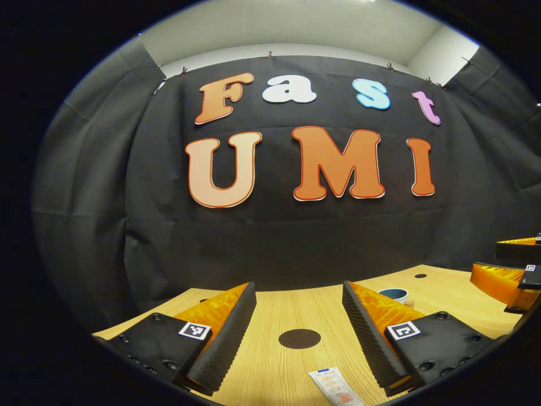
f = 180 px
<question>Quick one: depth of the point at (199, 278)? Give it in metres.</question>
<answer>Around 0.695 m.</answer>
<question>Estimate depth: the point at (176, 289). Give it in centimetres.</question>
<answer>Around 68.6 cm.</answer>
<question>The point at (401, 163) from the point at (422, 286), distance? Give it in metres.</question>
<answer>Around 0.589 m.</answer>
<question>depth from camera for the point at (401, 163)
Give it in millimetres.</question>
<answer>Around 625 mm.</answer>
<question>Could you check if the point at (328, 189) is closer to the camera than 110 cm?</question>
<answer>Yes.</answer>
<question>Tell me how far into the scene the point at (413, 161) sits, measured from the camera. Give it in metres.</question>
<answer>Around 0.617 m.</answer>
